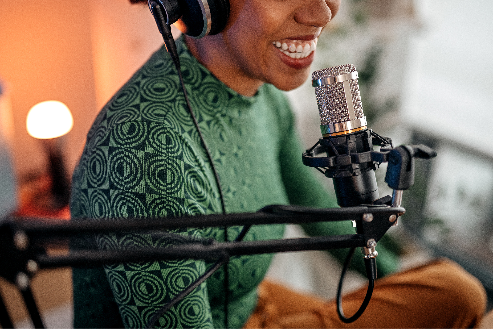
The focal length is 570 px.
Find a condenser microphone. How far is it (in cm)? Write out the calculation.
Position in the image: (345, 134)
Edges: (332, 67), (359, 204)
Size in pixels = sqrt((359 - 332)^2 + (204 - 67)^2) = 140 px
Physical size: about 15.8 cm
Depth = focal length * physical size / size in pixels = 570 * 15.8 / 140 = 64.3 cm
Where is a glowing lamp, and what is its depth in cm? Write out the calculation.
Position in the image: (49, 133)
Edges: (46, 100), (61, 207)
Size in pixels = sqrt((61 - 46)^2 + (207 - 100)^2) = 108 px
Physical size: about 26.1 cm
Depth = focal length * physical size / size in pixels = 570 * 26.1 / 108 = 137.8 cm
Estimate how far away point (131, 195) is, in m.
0.74
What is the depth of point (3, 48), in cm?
143.0
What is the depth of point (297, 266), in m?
1.66
